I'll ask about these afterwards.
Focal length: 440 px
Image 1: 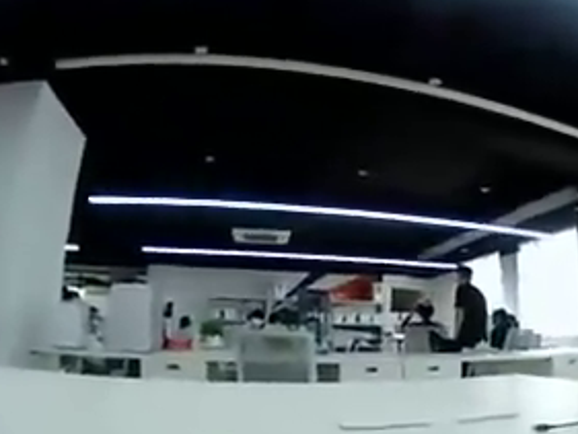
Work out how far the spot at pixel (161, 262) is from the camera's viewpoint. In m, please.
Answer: 5.91
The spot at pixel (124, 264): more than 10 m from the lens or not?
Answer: no
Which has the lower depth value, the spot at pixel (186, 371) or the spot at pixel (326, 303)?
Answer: spot at pixel (186, 371)
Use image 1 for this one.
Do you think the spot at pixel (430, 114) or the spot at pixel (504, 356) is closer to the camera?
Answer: spot at pixel (504, 356)
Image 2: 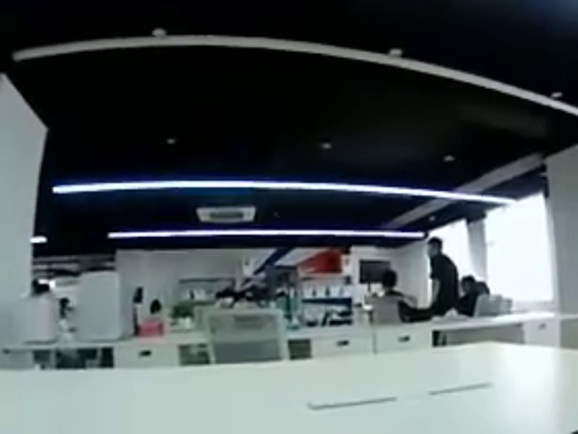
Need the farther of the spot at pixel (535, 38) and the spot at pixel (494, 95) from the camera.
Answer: spot at pixel (494, 95)
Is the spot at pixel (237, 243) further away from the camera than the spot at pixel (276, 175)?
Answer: yes
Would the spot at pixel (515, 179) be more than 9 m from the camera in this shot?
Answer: no
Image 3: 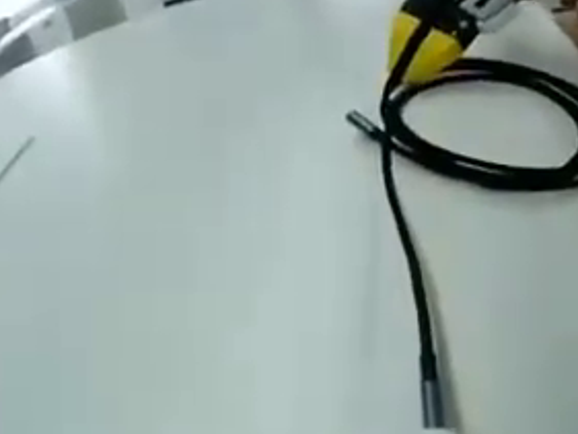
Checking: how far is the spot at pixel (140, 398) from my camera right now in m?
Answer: 0.17
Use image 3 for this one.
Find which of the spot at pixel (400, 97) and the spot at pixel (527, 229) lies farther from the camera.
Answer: spot at pixel (400, 97)
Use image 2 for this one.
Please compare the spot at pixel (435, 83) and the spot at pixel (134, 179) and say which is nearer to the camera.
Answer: spot at pixel (435, 83)
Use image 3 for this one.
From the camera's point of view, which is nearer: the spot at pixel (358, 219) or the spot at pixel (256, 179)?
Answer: spot at pixel (358, 219)
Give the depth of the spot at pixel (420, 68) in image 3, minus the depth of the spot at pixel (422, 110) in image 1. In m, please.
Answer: -3.14
